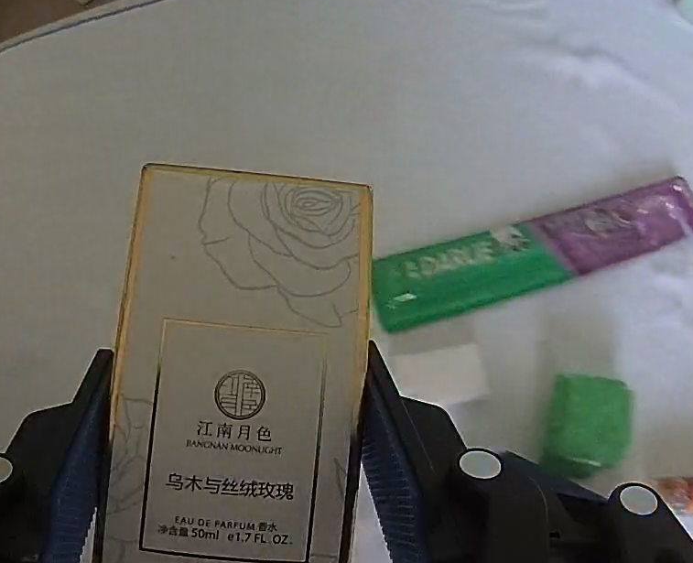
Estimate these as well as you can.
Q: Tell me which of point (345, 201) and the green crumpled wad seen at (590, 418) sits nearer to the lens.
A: point (345, 201)
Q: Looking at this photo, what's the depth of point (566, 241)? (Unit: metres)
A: about 0.302 metres
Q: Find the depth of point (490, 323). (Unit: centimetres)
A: about 28.2 centimetres
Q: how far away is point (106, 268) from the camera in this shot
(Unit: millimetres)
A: about 282 millimetres
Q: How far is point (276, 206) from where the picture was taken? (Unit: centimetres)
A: about 10.7 centimetres
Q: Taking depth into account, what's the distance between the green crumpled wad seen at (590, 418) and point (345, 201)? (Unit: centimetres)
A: about 19.4 centimetres
